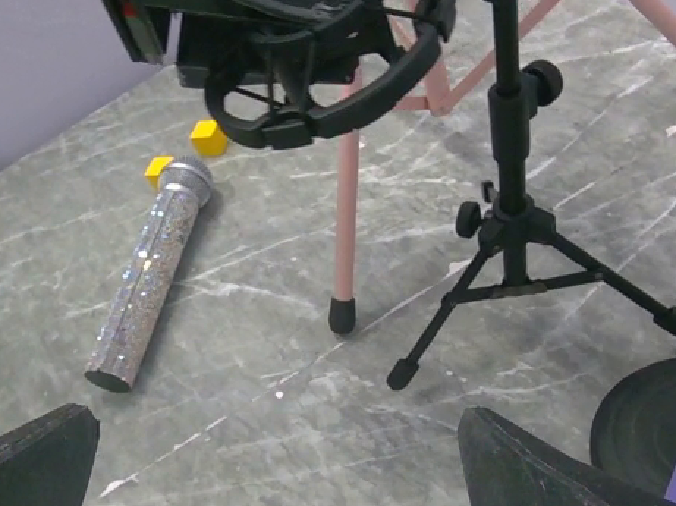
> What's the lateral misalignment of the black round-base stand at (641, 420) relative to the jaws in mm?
198 mm right.
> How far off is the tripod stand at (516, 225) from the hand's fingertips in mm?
About 252 mm straight-line.
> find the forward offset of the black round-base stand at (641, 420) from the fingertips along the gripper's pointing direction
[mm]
114 mm forward.
